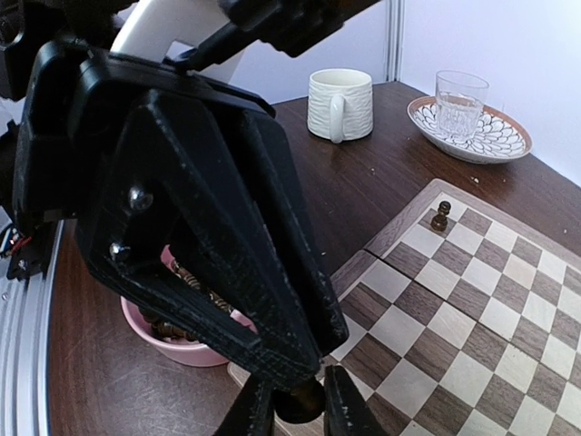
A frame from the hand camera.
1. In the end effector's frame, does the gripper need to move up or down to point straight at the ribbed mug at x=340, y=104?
Move the gripper up.
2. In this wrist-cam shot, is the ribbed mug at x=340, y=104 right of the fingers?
yes
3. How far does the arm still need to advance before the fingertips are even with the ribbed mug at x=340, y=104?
It's 34 centimeters.
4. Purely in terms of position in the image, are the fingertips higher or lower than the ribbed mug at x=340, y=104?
In the image, the fingertips appear lower than the ribbed mug at x=340, y=104.
